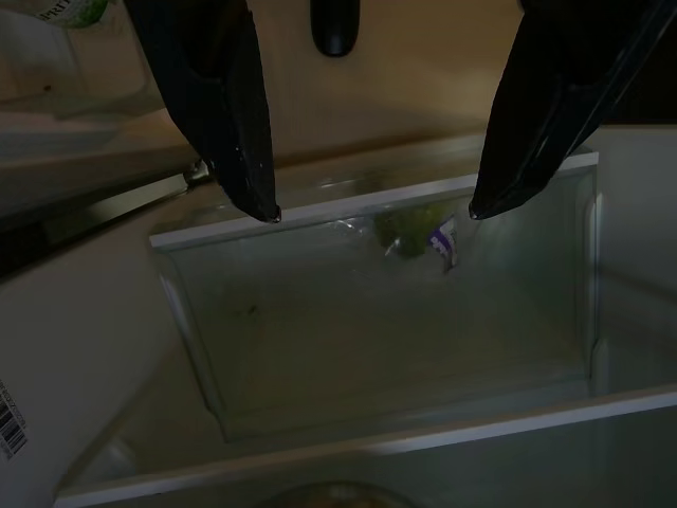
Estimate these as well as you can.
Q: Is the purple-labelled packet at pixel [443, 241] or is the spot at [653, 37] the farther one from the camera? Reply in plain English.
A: The purple-labelled packet at pixel [443, 241], I'd say.
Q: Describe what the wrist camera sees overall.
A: A dim view into what looks like a fridge interior, with two black gripper fingers coming in from the top. Below them is a clear panel or shelf with pale edging, and a clear plastic bag with something green and a purple and white label. A green label is partly visible at the top left, and a barcode sits at the left edge.
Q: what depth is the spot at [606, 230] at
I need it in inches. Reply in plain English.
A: Depth: 15.7 inches.
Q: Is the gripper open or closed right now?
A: It's open.
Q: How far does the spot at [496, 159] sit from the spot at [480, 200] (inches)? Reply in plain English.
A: Approximately 0.5 inches.
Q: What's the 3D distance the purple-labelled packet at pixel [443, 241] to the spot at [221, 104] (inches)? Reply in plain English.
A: Estimated: 18.8 inches.
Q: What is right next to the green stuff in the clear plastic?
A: A purple and white label.
